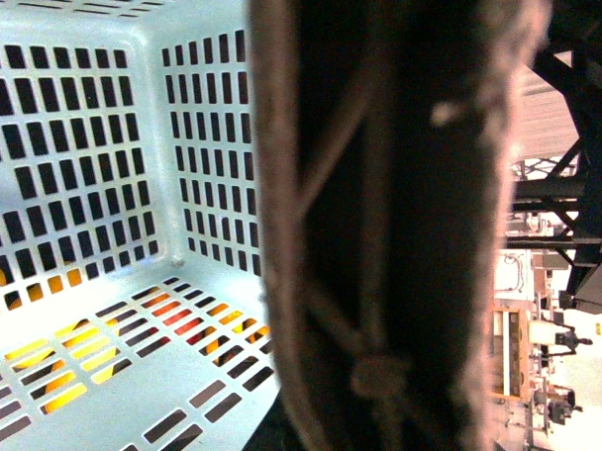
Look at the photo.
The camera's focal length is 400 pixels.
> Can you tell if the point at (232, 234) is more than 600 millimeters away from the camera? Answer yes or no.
no
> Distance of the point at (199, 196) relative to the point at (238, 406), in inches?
They're about 6.3 inches apart.
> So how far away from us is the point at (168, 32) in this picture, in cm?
27.1 centimeters.
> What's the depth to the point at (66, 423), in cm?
6.4 centimeters, roughly.
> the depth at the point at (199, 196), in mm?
It's roughly 316 millimeters from the lens.
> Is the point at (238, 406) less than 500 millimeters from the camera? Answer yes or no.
yes
